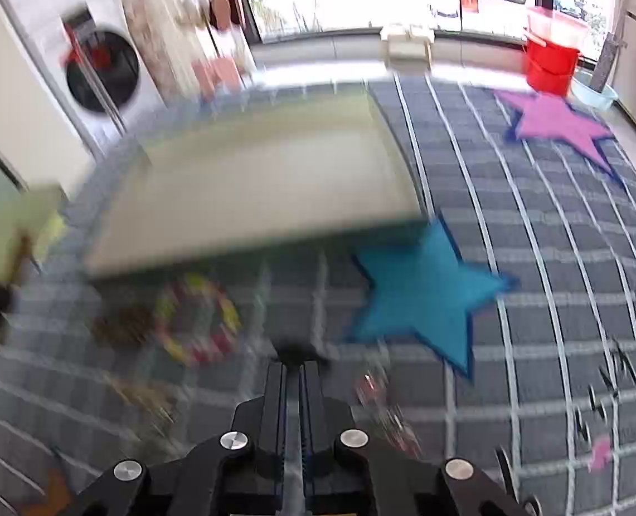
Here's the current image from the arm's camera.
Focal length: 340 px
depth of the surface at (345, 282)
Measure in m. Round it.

Its depth is about 0.25m.

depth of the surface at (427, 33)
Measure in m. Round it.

Its depth is about 1.45m.

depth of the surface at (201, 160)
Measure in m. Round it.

Its depth is about 0.37m.

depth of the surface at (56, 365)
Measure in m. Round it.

Its depth is about 0.24m.

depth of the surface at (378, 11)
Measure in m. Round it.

Its depth is about 1.58m.

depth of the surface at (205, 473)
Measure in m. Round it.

Its depth is about 0.06m.

